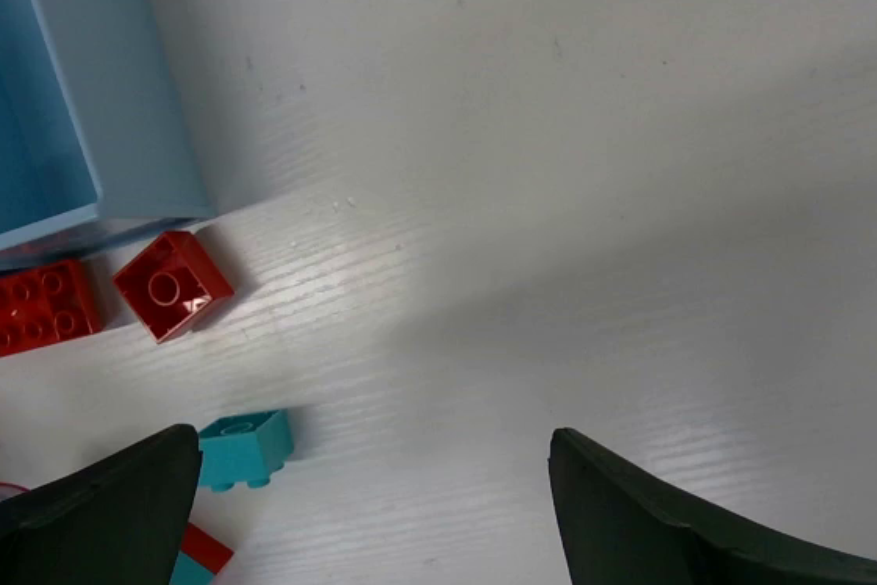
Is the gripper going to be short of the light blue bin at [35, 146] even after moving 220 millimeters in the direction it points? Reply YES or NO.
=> NO
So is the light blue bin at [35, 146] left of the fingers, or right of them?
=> Left
